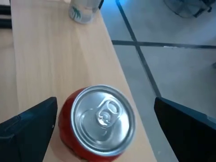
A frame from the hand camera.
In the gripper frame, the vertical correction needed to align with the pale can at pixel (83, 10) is 8.2 centimeters up.
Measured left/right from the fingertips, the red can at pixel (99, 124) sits 0.8 centimeters to the left.
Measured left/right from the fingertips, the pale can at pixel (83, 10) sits 3.6 centimeters to the left.
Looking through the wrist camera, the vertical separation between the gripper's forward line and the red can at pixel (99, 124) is 2.8 centimeters down.
